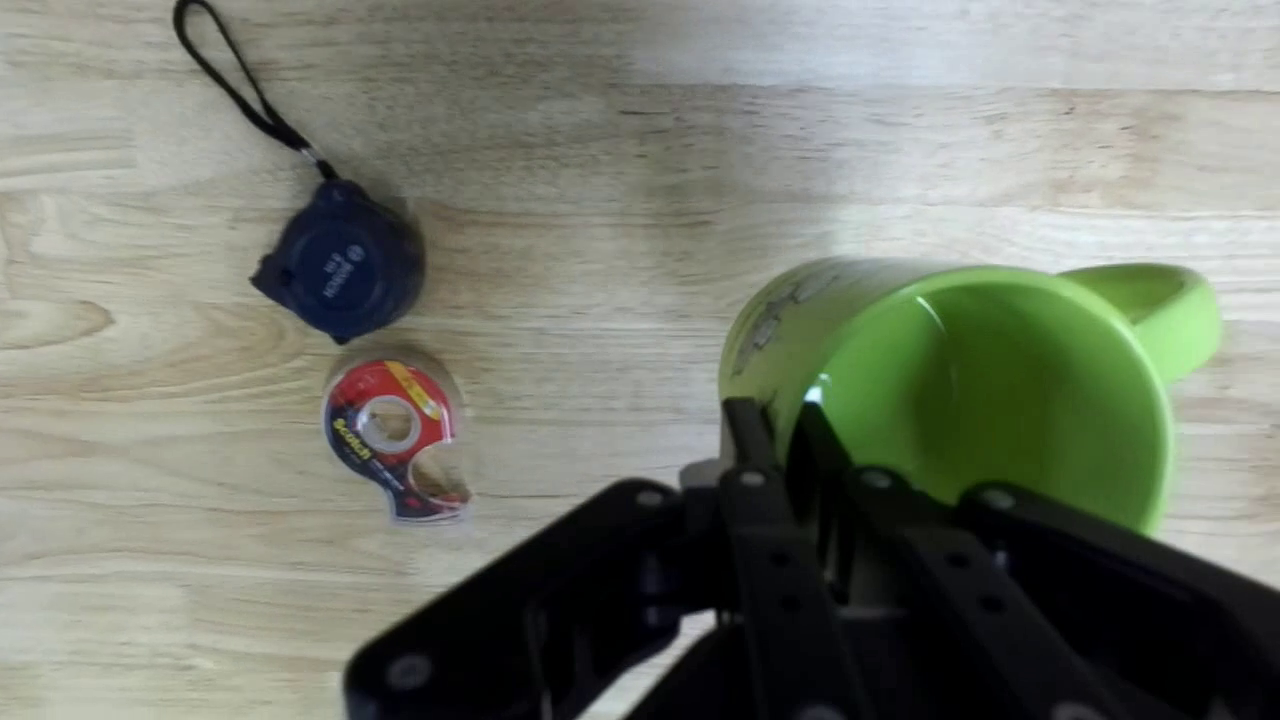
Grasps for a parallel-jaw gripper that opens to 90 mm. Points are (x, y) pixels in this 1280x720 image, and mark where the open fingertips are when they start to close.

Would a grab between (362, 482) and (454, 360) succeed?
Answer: Yes

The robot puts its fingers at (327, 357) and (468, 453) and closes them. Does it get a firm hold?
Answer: Yes

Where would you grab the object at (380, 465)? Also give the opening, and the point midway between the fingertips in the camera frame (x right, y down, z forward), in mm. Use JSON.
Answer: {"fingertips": [[316, 415], [474, 441]], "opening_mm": 79, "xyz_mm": [-124, 33, 366]}

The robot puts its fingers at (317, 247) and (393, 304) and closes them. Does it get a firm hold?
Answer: No

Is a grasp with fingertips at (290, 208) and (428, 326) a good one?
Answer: Yes

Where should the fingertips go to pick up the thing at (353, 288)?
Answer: [[289, 207], [430, 326]]

